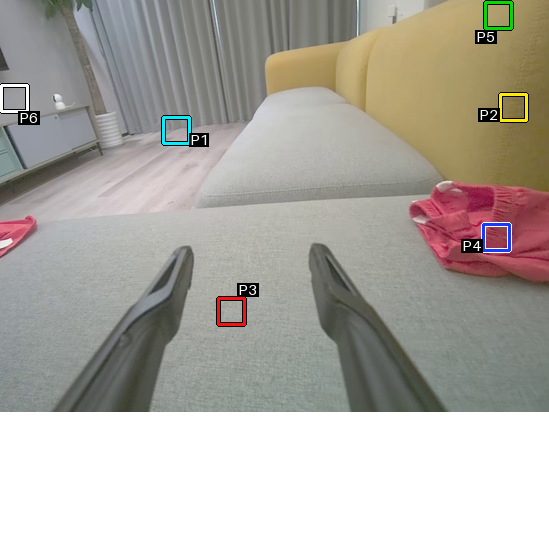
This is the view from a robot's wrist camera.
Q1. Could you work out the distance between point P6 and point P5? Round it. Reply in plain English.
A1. Close to 321cm.

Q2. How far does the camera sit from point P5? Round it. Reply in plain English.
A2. I'd say 52cm.

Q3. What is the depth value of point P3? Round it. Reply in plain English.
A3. Around 25cm.

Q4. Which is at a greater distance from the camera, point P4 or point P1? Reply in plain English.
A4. point P1

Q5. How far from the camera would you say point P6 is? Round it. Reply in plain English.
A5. About 230cm from the camera.

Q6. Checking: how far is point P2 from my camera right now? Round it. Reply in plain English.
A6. I'd say 50cm.

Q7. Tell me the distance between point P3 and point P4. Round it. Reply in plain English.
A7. About 25cm apart.

